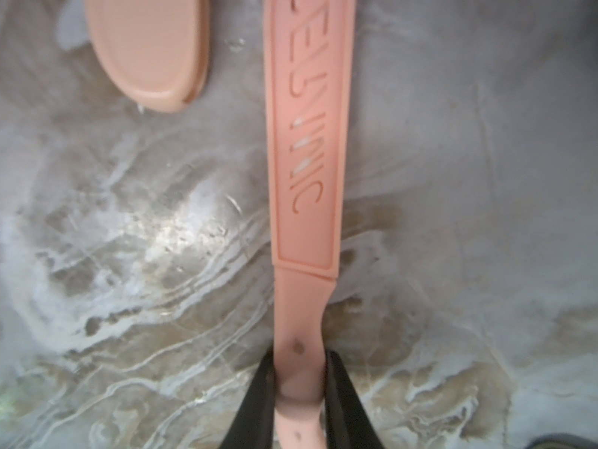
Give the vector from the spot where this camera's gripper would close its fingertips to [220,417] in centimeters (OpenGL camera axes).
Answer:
(-3.5, -2.6, -1.2)

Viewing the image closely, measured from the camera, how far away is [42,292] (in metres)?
0.085

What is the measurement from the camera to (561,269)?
0.080 meters

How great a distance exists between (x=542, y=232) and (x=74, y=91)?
0.135m

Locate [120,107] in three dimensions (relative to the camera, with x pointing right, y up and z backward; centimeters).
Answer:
(-4.5, 2.8, -6.4)

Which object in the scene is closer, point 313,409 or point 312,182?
point 312,182

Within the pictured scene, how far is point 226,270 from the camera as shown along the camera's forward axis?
0.267 ft

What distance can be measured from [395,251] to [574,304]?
6.7 centimetres

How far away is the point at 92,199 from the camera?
73 mm

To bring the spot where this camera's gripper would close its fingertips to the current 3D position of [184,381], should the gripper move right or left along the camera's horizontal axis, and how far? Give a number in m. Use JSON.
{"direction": "left", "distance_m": 0.047}

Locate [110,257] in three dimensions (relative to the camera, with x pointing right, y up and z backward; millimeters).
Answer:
(-59, -10, -80)

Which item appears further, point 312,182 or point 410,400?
point 410,400

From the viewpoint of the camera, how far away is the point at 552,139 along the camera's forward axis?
66 millimetres

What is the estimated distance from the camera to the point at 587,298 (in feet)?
0.277

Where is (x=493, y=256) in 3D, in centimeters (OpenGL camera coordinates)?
(6.1, -0.9, -7.9)

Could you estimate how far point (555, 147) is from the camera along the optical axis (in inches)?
2.63

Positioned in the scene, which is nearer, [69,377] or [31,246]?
[31,246]

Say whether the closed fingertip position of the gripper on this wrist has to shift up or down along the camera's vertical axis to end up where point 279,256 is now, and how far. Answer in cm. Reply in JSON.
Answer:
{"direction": "up", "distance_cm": 4.2}

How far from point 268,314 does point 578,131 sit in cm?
10.1

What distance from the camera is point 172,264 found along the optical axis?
0.265 ft

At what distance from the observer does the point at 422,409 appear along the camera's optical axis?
0.105 meters

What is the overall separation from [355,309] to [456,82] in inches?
2.67

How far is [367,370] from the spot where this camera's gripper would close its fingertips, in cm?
2.5

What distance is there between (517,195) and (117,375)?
0.150 metres
